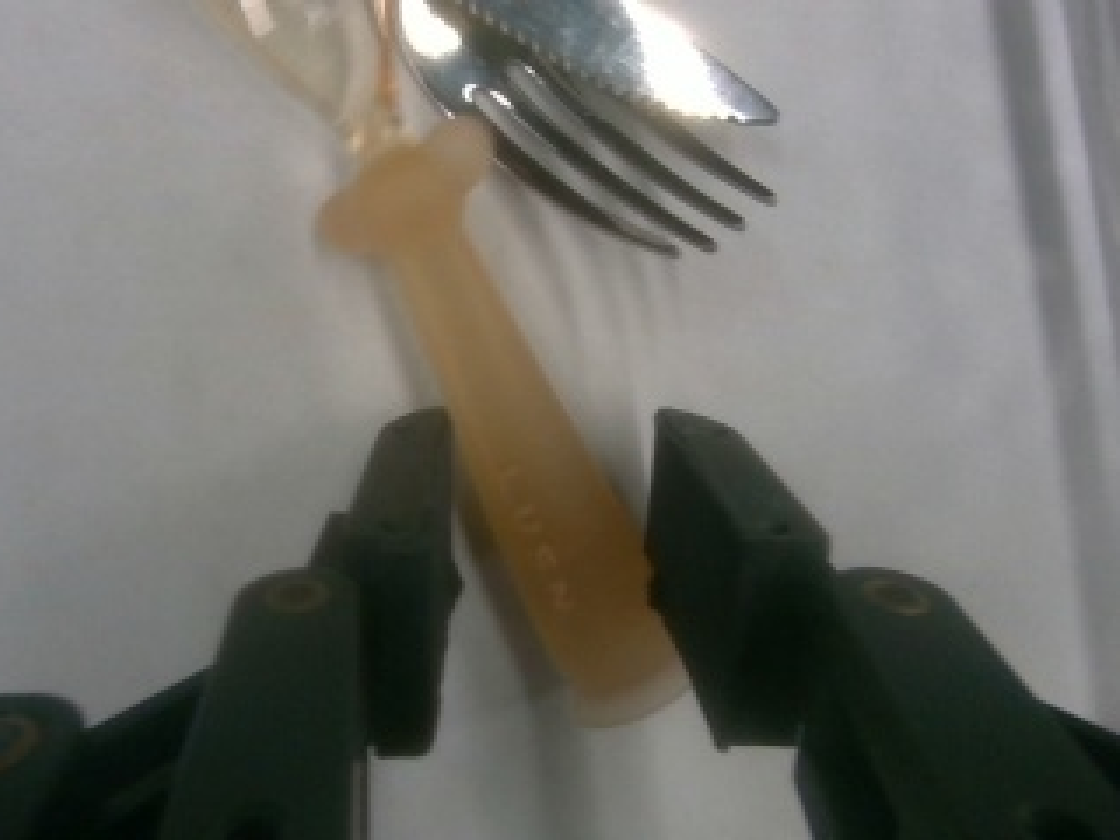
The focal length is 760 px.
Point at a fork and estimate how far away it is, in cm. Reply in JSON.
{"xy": [477, 71], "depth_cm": 10.9}
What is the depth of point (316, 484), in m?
0.108
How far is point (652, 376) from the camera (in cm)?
11.4
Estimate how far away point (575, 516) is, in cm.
9.6
